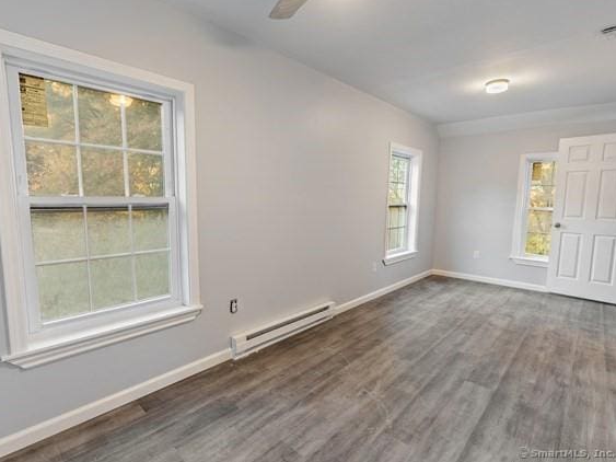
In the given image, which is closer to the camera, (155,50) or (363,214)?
(155,50)

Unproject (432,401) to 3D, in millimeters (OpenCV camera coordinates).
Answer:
(800, 1091, 2016)

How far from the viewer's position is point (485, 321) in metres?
3.36

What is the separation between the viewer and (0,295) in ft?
4.85

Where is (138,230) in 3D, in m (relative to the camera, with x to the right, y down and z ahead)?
(-1.10, 0.00, 2.02)

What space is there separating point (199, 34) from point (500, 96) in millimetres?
3326

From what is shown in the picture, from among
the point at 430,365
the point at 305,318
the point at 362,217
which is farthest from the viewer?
the point at 362,217

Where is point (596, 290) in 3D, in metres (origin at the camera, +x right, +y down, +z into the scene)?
(3.62, 0.75, 3.94)

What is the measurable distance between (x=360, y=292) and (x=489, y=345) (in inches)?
56.4

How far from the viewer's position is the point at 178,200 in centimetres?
214

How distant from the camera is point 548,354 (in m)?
2.66

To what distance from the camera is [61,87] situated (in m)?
1.68

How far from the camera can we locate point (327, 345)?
2.75m

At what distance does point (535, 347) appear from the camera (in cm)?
277

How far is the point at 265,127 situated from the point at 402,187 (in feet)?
9.05

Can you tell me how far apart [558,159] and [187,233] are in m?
4.75

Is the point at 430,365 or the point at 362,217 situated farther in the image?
the point at 362,217

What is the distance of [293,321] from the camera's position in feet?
9.47

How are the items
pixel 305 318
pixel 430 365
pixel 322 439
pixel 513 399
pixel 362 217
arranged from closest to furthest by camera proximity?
pixel 322 439
pixel 513 399
pixel 430 365
pixel 305 318
pixel 362 217

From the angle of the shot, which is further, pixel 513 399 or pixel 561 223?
pixel 561 223

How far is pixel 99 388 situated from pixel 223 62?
2231mm

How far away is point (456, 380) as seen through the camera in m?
2.25

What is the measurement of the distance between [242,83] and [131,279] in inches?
62.8
